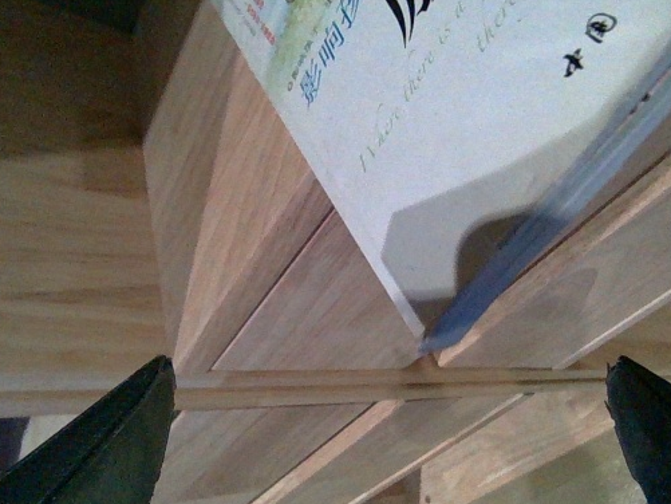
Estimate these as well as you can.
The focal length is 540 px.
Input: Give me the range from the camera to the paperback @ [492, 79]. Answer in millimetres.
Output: 102 mm.
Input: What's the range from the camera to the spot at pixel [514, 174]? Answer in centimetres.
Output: 9.6 cm.
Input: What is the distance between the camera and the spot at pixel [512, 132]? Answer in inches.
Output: 3.8 in.
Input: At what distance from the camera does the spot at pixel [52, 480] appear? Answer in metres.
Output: 0.068 m.
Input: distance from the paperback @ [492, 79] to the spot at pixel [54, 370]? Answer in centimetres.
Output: 20.5 cm.
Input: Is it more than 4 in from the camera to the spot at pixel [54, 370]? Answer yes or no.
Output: Yes.
